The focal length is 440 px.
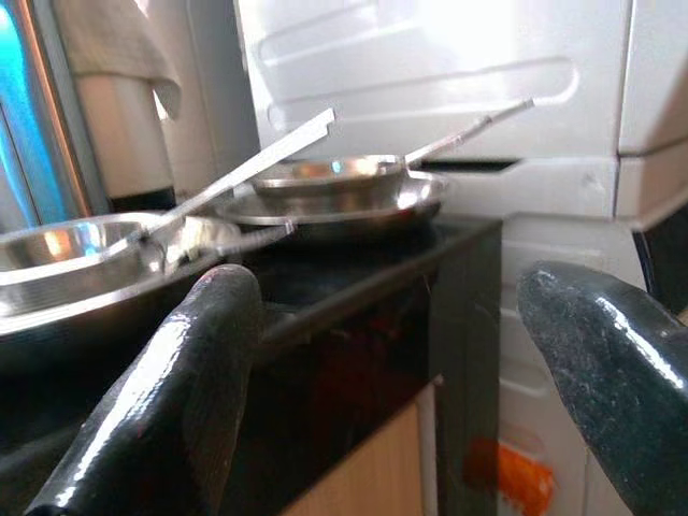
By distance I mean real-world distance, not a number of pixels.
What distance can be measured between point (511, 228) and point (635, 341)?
36.7 centimetres

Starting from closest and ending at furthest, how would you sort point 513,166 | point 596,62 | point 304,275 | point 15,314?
point 15,314
point 304,275
point 596,62
point 513,166

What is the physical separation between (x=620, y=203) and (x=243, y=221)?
0.985ft

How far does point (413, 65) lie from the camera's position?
0.446 m

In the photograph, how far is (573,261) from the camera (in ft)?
1.254

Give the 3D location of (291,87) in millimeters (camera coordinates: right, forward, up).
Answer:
(-69, 578, 219)

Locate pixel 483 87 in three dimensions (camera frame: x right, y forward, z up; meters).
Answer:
(0.131, 0.400, 0.152)

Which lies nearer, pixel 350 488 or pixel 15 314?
pixel 15 314

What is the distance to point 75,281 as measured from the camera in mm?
192

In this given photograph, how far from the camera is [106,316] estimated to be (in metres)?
0.174

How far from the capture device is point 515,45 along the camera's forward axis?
37.3 centimetres

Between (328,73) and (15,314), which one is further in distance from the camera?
(328,73)

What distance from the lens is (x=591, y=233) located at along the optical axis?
0.367 metres

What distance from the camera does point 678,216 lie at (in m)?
0.414

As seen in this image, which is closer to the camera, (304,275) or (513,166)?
(304,275)

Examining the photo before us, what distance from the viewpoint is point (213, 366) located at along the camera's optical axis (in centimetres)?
6.6

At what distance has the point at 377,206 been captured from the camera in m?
0.341

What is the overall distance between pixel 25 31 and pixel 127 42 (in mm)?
167

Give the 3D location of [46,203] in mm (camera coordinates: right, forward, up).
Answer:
(-272, 393, 43)

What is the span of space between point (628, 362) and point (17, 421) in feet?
0.608

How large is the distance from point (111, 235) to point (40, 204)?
0.178 meters

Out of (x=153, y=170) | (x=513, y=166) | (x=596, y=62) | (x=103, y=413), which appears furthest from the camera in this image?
(x=153, y=170)

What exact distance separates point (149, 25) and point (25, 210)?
0.296 meters
